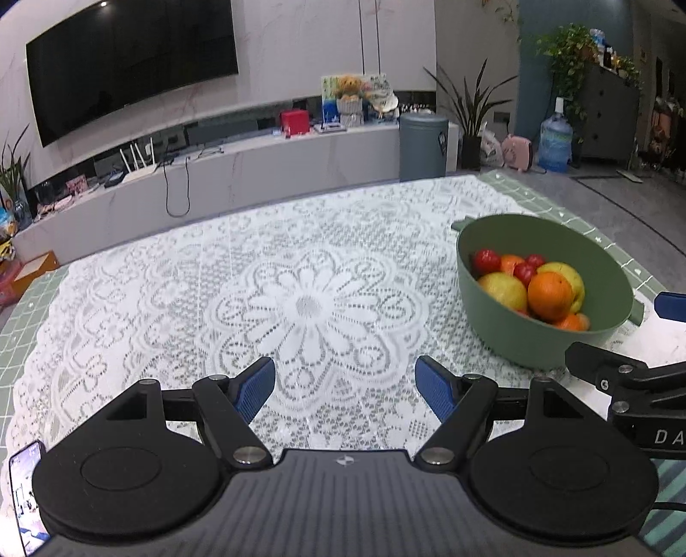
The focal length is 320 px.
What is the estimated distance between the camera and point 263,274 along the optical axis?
40.9 centimetres

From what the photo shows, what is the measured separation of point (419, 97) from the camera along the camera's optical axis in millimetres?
1731

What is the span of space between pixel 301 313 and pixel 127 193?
150.2 centimetres

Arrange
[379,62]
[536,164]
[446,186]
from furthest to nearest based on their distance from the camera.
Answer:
[536,164]
[379,62]
[446,186]

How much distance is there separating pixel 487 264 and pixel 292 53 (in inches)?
65.90

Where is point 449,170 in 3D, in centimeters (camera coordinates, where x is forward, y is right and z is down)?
(180.2, 64.2, -71.2)

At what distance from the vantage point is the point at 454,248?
1.417 ft

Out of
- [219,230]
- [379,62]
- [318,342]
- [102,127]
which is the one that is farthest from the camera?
[379,62]

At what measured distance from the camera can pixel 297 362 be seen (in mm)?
296

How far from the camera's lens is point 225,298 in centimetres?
37.7

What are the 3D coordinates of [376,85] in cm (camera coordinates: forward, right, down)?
(157.2, 18.5, -115.6)

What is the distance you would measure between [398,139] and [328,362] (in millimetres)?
1592

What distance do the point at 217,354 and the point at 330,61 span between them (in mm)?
1755

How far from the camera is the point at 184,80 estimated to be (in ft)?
3.961

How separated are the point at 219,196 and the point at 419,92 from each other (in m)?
1.365

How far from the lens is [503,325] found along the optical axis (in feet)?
0.760

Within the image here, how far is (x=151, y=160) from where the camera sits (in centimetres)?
140.6

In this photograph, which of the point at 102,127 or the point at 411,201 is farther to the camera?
the point at 102,127

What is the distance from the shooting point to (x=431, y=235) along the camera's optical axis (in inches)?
18.13

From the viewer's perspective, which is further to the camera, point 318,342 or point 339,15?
point 339,15

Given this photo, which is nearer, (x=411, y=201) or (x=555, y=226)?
(x=555, y=226)

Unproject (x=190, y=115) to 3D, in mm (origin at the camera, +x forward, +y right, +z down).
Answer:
(1405, -834, -926)

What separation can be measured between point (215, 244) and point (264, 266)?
121 mm
